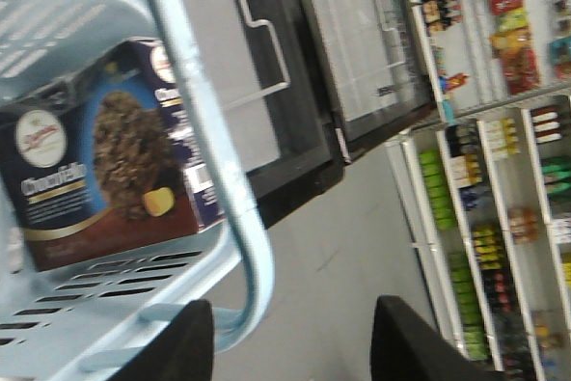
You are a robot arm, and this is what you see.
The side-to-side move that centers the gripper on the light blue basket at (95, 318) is 0.105 m to the left.
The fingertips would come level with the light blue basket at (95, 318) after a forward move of 0.115 m.
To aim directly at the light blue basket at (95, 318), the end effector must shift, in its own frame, down.
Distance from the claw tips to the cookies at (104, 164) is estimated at 0.232 m.
